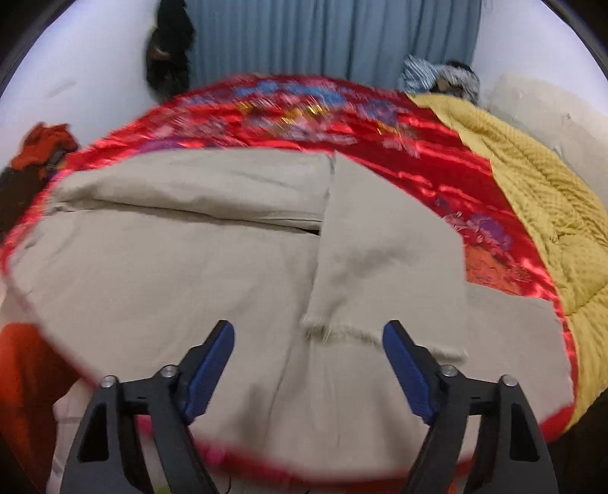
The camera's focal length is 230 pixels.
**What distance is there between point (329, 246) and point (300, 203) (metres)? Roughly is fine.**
0.08 metres

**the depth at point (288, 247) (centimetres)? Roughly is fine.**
25 centimetres

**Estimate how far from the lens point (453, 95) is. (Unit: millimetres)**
1570 millimetres

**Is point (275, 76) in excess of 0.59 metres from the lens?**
yep

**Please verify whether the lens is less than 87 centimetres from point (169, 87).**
nope

